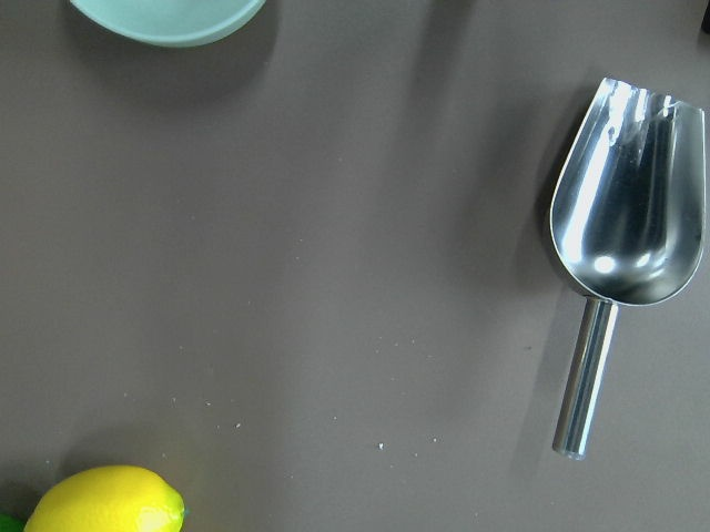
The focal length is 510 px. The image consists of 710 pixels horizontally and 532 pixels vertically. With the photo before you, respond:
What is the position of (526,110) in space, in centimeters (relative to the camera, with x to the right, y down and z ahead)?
(11.3, -10.2, 34.0)

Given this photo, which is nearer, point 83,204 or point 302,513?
point 83,204

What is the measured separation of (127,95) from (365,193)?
165mm

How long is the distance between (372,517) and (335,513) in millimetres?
26

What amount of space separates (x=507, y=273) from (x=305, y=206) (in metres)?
0.143

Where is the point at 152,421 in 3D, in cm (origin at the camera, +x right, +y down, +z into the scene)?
(-13.7, 10.6, 34.3)

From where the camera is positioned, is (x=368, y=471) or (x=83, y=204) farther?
(x=368, y=471)

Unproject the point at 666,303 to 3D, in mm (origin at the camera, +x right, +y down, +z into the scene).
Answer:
(214, 27, 354)

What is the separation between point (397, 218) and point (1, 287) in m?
0.262

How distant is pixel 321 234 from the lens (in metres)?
0.340

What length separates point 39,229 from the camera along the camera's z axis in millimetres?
331

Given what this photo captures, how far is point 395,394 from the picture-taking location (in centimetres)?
35.0

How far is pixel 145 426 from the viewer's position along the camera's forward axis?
0.343 m

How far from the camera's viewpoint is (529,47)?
0.337 m

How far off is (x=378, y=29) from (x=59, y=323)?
28.3 centimetres

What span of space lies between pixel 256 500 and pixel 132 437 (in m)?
0.094

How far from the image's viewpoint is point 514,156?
0.342 meters

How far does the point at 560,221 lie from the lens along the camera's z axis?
0.319 meters

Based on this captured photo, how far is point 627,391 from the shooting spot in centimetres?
35.7

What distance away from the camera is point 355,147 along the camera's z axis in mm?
337
